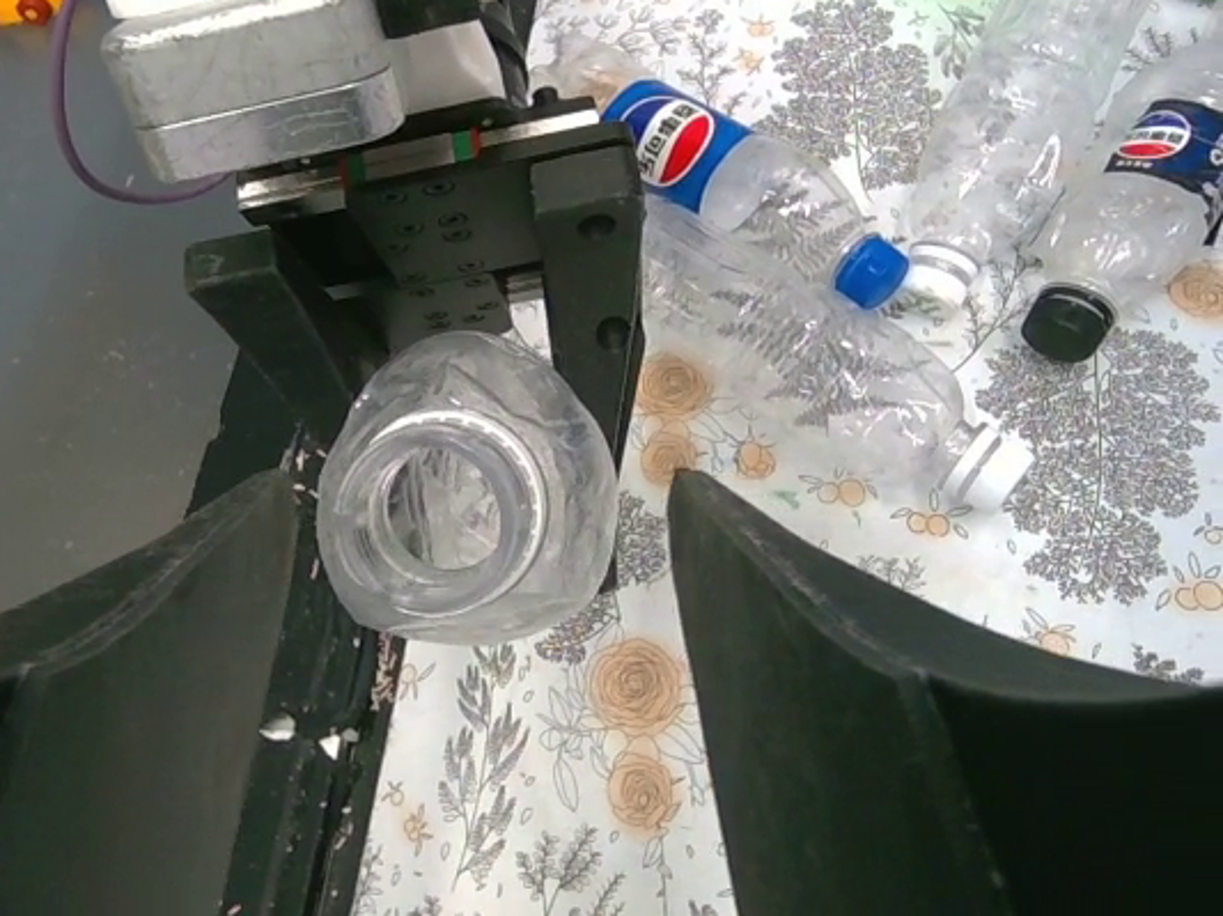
Cropping in from just one edge, from which edge, bottom or top, would the white cap seen at 996,462 survive longer than the blue cap seen at 873,272? Answer: top
Which side of the photo, top or bottom, should a crop start from so that the white cap seen at 996,462 disappears before the blue cap seen at 873,272? Answer: bottom
Would the blue cap seen at 873,272 be on the left or right hand side of a person looking over the camera's shoulder? Answer: right
If a zoomed-in crop is centered on the white cap seen at 996,462 and I want it on the blue-labelled bottle seen at 746,182 instead, which way do I slide the crop, right or left? Answer: left
Suppose the image is cut in two down the middle and only the right piece is saved. Is the blue cap seen at 873,272 in the saved piece? Answer: yes
If an outpainting tool extended the scene outward past the white cap seen at 996,462, away from the blue-labelled bottle seen at 746,182, which border would grow, left or right? Answer: right
